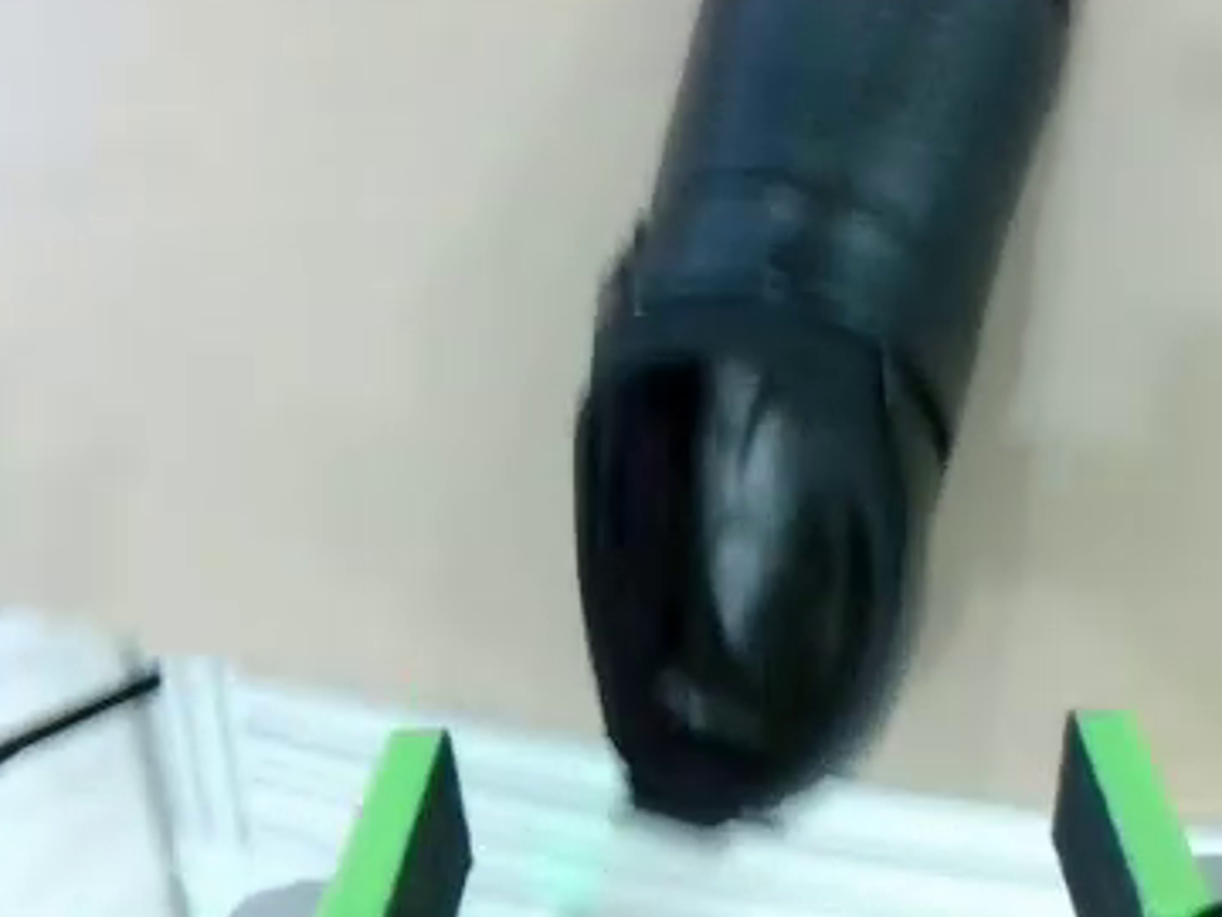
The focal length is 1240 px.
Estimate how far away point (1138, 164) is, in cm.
27.4
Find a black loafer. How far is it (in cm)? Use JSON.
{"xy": [792, 314], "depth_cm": 21.7}
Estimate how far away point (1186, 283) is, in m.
0.276
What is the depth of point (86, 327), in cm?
41.0
